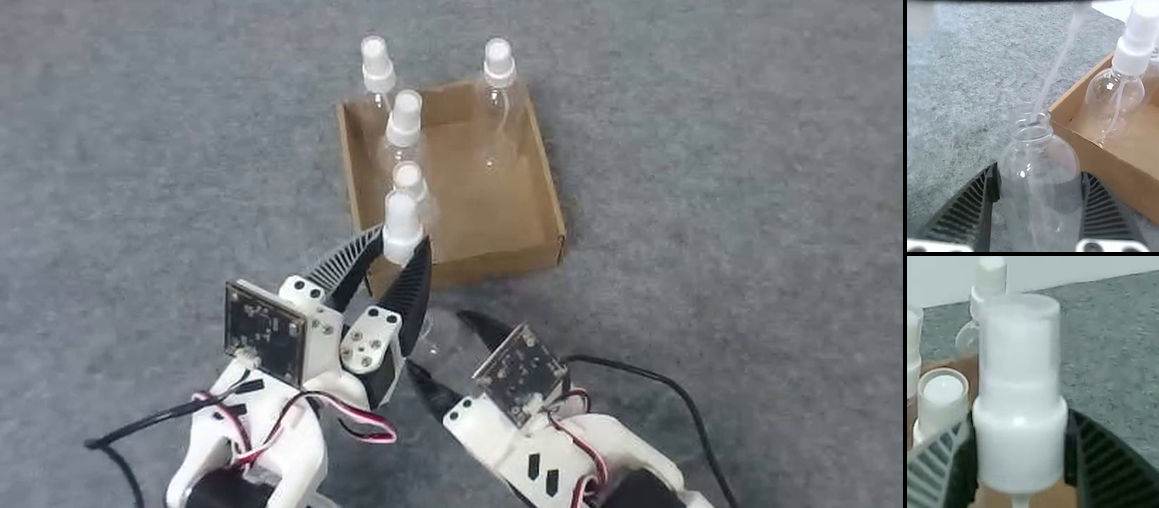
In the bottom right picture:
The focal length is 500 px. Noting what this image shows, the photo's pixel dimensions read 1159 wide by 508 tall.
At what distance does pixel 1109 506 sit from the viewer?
0.095 meters

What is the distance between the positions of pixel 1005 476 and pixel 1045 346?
0.034 meters

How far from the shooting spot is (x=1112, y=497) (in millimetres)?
98

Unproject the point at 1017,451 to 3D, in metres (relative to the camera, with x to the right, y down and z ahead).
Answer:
(-0.004, 0.017, 0.123)

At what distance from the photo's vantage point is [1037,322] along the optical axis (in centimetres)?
11.7

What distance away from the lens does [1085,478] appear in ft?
0.342

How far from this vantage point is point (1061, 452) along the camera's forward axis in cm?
12.7

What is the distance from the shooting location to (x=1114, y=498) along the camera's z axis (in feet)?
0.319

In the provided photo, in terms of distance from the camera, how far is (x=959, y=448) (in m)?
0.115

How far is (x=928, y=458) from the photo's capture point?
0.362 ft

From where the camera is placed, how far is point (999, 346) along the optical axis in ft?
0.391

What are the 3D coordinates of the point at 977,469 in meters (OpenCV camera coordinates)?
(-0.014, 0.021, 0.124)

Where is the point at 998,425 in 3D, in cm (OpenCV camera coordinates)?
(-0.8, 1.1, 12.2)

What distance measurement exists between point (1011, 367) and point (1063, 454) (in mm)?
26
